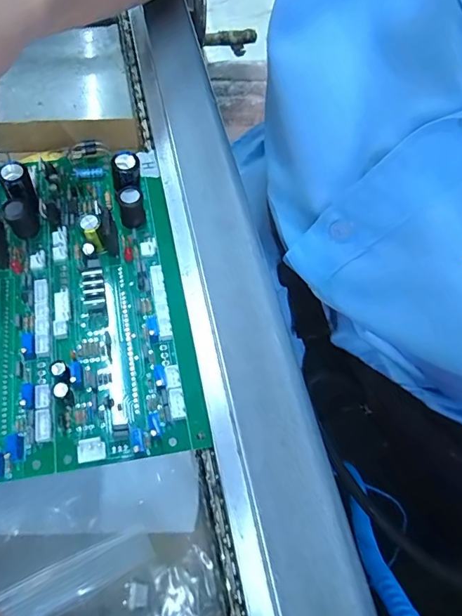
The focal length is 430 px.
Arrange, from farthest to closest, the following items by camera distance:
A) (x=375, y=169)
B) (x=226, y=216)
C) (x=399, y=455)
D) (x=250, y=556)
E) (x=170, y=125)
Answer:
(x=399, y=455)
(x=170, y=125)
(x=226, y=216)
(x=375, y=169)
(x=250, y=556)

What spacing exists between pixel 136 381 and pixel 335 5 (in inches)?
8.17

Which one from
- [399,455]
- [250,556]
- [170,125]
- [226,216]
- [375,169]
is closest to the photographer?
[250,556]

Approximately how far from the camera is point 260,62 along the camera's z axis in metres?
0.694

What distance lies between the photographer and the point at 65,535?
256mm

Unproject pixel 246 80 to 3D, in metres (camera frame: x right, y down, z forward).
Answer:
(0.026, -0.396, 0.717)

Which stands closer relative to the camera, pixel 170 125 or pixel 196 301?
pixel 196 301

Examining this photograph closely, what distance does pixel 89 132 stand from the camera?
36.5 cm

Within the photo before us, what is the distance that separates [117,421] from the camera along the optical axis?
199 mm

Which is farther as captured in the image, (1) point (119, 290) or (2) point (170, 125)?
(2) point (170, 125)

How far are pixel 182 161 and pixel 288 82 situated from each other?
0.075m

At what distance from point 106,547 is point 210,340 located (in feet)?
0.466

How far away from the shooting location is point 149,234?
9.47 inches

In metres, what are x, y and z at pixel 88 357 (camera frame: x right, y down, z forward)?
(-0.071, 0.024, 0.207)

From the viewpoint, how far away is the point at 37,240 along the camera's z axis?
0.742ft

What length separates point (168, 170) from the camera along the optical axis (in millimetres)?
254

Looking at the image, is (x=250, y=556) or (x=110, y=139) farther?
(x=110, y=139)

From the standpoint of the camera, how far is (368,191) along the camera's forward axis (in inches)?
8.53

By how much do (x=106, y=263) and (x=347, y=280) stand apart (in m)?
0.130

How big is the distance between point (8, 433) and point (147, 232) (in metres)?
0.124

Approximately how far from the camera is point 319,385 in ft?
1.118

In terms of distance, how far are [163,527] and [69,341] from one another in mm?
136

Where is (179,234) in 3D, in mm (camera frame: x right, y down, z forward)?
(-30, -42, 236)
